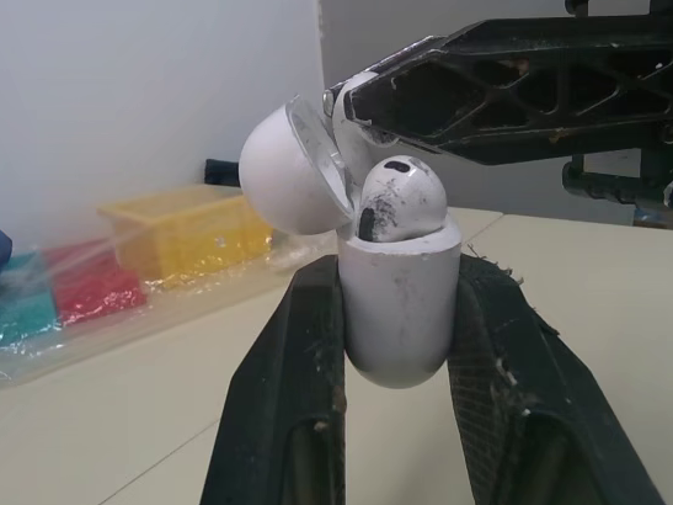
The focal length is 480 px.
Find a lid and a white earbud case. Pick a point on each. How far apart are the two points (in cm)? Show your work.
Lid: pixel (288, 165), depth ≈ 7.3 cm
White earbud case: pixel (399, 303), depth ≈ 7.4 cm
Offset across the image ≈ 2.7 cm
Depth offset = 7.4 - 7.3 = 0.1 cm
Straight-line distance = √(offset across the image² + depth offset²) = √(2.7² + 0.1²) = 2.7 cm
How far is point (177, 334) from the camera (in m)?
0.397
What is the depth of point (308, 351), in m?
0.064
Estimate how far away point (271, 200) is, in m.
0.077
